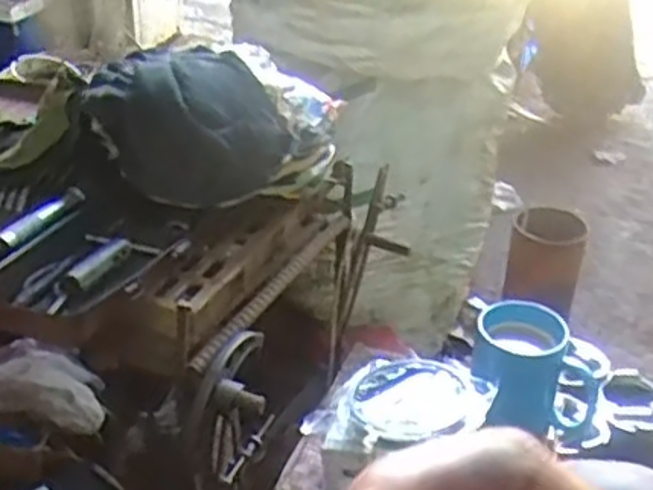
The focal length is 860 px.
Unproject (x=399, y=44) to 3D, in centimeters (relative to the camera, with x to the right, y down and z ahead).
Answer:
(8.7, -23.8, 102.3)

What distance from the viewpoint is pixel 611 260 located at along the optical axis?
137.4cm

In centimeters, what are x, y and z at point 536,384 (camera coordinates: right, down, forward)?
(19.0, 12.6, 77.3)

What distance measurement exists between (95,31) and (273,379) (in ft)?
1.552

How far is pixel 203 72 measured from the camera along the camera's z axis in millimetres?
709

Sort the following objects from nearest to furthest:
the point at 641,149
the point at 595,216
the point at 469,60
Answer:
the point at 469,60 < the point at 595,216 < the point at 641,149

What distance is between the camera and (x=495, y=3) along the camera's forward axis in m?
1.055

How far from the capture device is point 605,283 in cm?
131.2

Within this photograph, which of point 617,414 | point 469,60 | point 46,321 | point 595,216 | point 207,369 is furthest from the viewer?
point 595,216

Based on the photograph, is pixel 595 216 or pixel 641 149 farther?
pixel 641 149

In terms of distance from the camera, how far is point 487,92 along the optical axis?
3.703 ft

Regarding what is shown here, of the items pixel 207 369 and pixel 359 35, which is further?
pixel 359 35

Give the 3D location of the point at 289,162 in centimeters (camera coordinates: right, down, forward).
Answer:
(-3.0, -6.9, 71.6)

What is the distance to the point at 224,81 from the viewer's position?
712mm

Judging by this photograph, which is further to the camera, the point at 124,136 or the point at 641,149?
the point at 641,149

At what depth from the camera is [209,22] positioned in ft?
8.091

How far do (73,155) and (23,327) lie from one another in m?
0.167

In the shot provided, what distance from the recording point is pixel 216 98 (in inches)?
27.43

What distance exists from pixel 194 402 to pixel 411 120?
0.559 metres

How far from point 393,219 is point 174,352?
51.9 centimetres

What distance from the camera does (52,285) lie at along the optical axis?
0.624 m

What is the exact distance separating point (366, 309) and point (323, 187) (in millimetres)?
370

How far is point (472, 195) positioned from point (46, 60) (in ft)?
2.032
